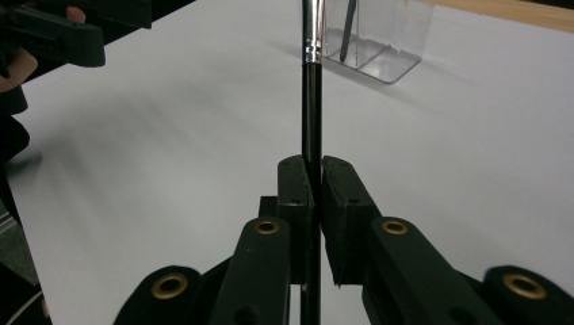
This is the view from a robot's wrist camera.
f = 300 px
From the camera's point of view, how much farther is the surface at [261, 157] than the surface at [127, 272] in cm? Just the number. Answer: 5.0
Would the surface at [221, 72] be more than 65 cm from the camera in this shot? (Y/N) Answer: N
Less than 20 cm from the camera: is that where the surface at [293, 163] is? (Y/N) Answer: Y
